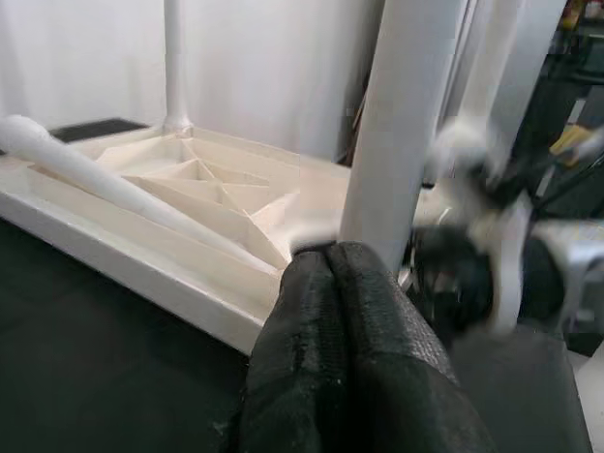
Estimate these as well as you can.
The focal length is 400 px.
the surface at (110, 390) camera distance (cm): 23.2
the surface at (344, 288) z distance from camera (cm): 7.3
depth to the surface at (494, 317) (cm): 21.2
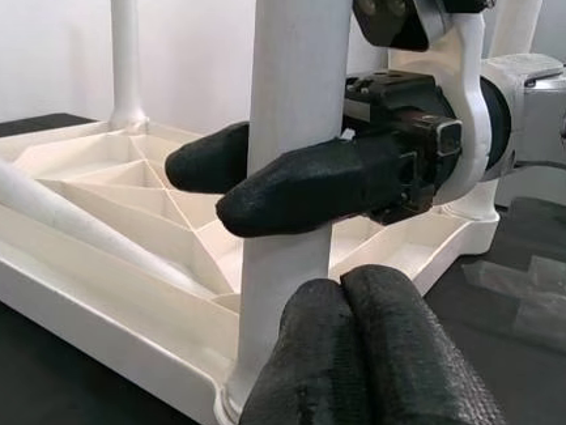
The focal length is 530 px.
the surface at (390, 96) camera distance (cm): 19.8
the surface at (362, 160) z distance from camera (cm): 17.8
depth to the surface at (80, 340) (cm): 29.5
